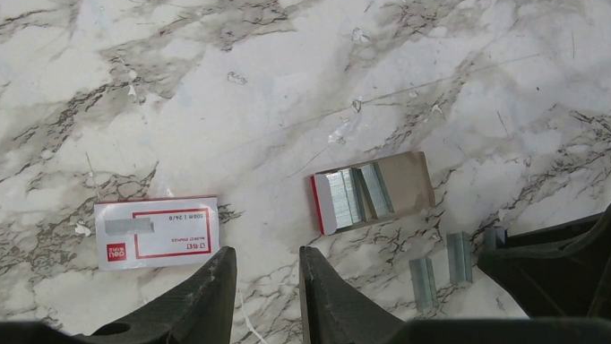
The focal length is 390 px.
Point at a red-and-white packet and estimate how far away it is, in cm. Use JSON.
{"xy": [159, 232], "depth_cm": 22.3}
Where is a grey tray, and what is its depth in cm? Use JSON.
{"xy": [370, 191], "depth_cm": 24.8}
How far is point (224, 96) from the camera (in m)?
0.24
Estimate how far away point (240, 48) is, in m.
0.24
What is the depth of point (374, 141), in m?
0.26
